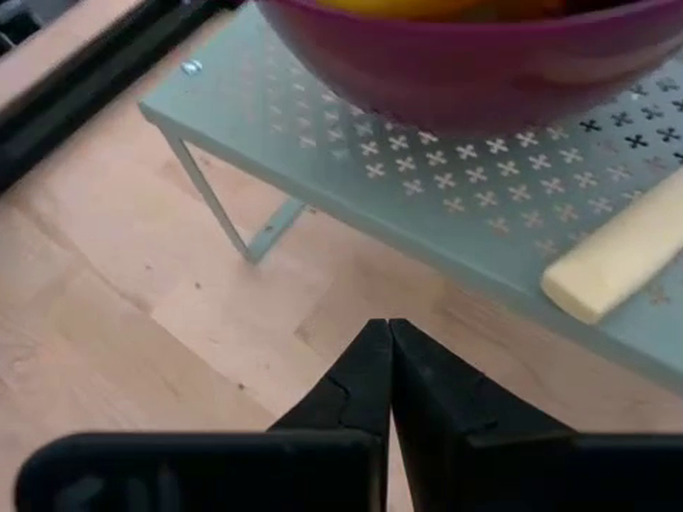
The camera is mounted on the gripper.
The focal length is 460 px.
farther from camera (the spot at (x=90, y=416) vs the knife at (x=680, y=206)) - The spot at (x=90, y=416)
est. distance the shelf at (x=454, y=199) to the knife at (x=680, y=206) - 7cm
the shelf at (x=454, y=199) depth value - 16cm
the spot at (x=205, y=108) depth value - 21cm
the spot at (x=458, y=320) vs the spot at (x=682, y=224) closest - The spot at (x=682, y=224)
